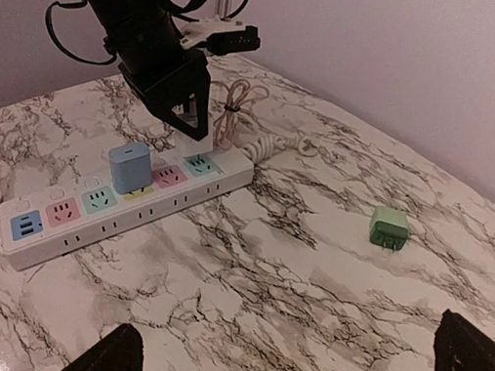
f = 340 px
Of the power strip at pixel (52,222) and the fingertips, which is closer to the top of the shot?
the power strip at pixel (52,222)
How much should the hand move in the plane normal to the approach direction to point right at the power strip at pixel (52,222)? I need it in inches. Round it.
left: 9 inches, down: 3 inches
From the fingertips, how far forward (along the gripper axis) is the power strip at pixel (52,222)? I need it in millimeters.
168 millimeters
